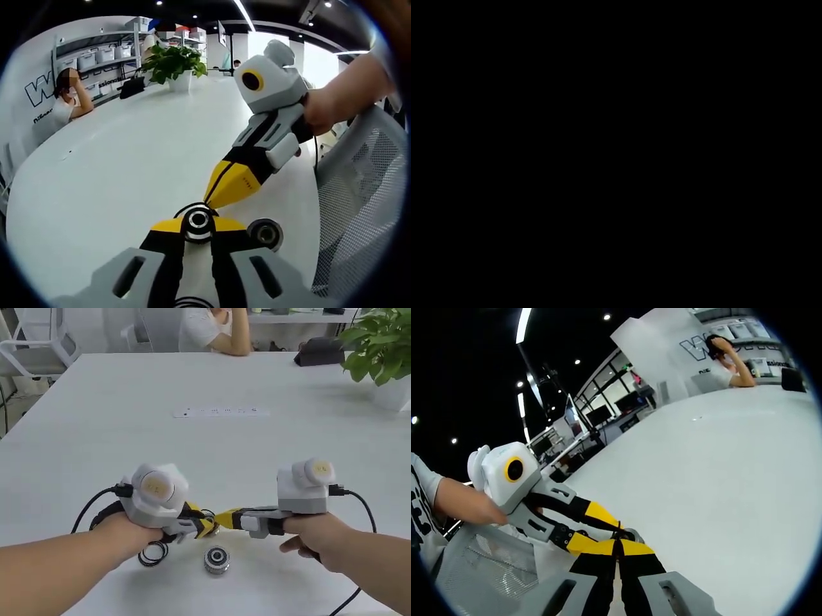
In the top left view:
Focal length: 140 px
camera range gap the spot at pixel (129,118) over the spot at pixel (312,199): 26.4 centimeters
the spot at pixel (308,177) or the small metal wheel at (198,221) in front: the small metal wheel at (198,221)
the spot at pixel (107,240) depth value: 11.0 centimeters
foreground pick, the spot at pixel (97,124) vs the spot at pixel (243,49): the spot at pixel (97,124)
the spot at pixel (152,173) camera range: 20.3 centimeters
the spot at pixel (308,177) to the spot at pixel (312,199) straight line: 4.8 centimeters
